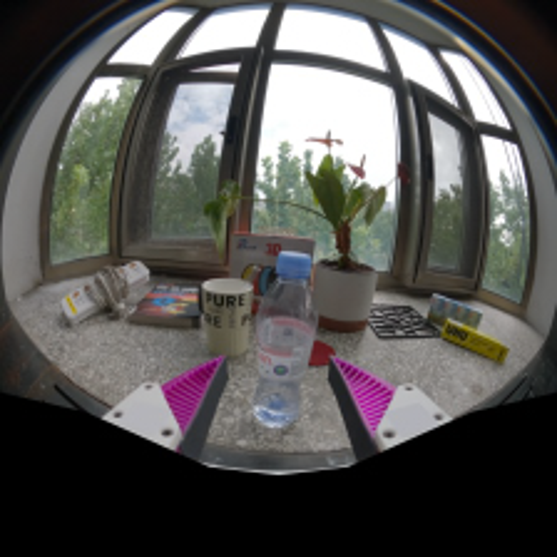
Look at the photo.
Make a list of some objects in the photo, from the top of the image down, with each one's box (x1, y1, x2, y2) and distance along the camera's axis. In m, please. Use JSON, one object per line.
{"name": "potted plant", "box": [204, 132, 395, 331], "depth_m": 0.480}
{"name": "cardboard box", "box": [229, 231, 316, 313], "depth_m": 0.543}
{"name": "clear plastic water bottle", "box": [254, 251, 318, 428], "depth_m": 0.182}
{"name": "white mug", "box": [201, 278, 254, 356], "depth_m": 0.344}
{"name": "book", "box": [127, 283, 201, 328], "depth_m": 0.519}
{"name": "cardboard box", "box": [428, 293, 482, 328], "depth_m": 0.542}
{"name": "black square trivet", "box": [368, 303, 440, 338], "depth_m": 0.568}
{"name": "red coaster", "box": [308, 341, 336, 366], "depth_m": 0.415}

